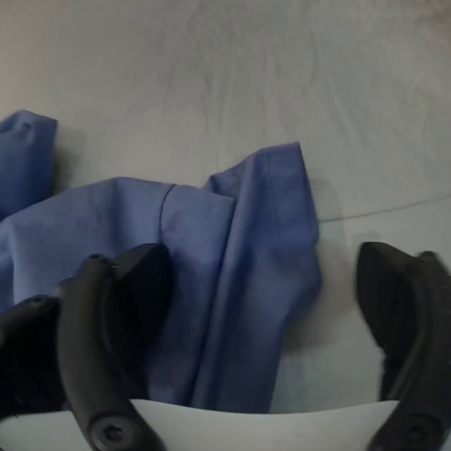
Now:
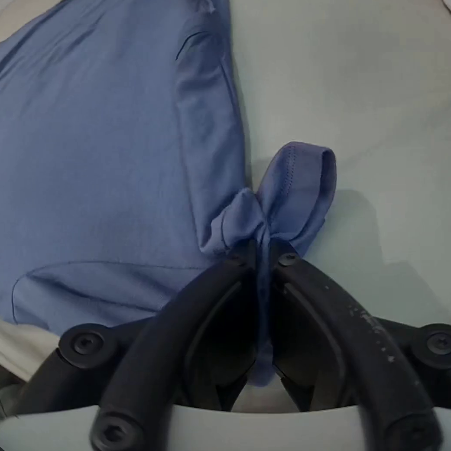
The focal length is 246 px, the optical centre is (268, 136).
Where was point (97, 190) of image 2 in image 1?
out of view
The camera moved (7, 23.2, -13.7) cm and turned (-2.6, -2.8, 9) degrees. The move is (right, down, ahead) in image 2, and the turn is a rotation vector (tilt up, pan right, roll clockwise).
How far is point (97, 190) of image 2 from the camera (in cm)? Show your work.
Match in image 1: out of view, so can't triangulate
Depth by eye ≈ 15.0 cm
